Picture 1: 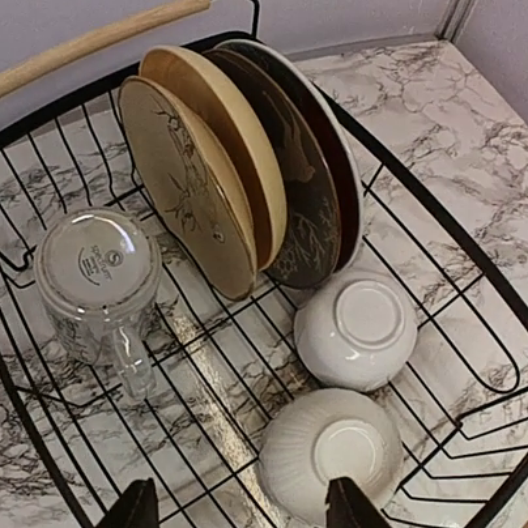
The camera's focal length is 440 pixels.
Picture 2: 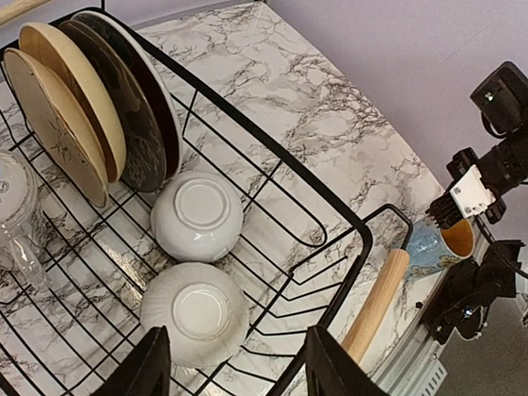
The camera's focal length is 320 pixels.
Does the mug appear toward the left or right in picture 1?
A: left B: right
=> A
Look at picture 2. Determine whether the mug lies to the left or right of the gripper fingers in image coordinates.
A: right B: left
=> A
